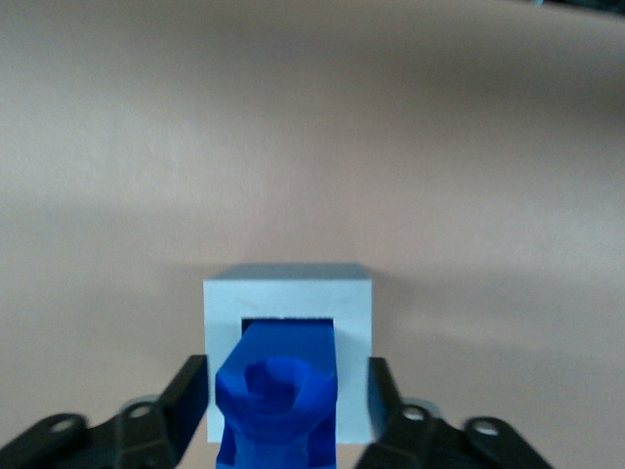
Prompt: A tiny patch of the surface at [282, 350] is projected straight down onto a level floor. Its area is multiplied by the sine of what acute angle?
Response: 1°

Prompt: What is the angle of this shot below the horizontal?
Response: 88°

